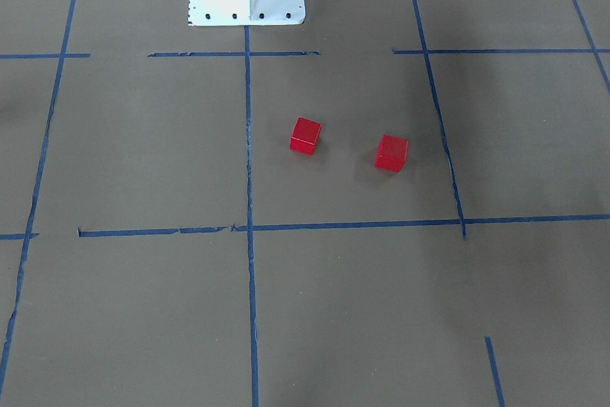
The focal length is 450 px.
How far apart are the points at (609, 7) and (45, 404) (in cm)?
145.0
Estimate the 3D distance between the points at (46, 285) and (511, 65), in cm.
104.5
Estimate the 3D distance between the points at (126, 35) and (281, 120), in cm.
40.5
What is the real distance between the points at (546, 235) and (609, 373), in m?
0.243
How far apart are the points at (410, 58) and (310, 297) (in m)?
0.575
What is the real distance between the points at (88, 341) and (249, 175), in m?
0.397
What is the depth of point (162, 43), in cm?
100.3
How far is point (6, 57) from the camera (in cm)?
96.7
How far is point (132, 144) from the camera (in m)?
0.895
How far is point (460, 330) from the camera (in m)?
0.776
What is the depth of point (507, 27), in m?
1.064
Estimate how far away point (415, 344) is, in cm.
76.5
